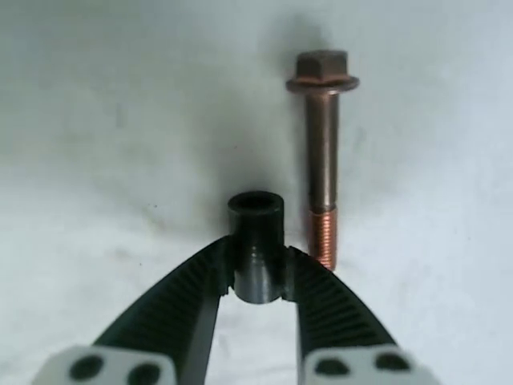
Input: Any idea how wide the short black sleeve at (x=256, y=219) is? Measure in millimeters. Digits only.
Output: 18
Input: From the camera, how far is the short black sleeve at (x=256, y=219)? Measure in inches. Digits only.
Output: 4.9
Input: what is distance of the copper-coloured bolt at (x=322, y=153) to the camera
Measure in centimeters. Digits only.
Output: 13.3
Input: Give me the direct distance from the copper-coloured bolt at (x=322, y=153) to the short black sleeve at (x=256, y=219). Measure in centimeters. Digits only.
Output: 3.5
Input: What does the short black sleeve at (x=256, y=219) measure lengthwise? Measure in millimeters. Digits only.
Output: 43
